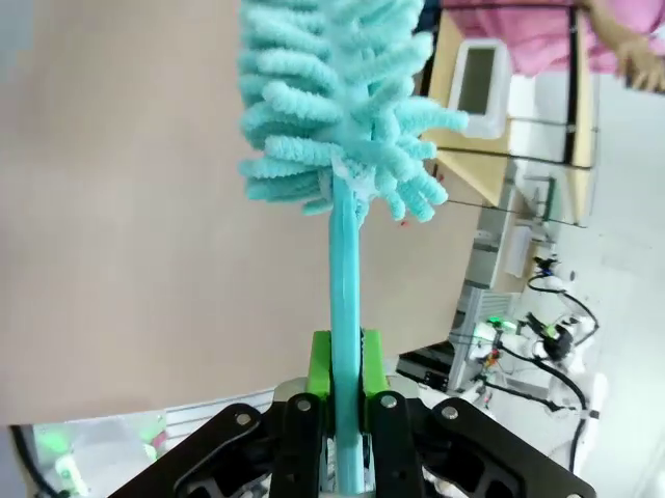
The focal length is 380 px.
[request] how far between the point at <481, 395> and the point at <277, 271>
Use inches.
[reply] About 99.5 in apart.
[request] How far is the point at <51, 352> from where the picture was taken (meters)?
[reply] It's 0.291 m away.
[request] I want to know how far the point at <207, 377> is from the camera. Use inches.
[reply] 18.0 in or so.
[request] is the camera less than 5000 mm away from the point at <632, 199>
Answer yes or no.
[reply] yes
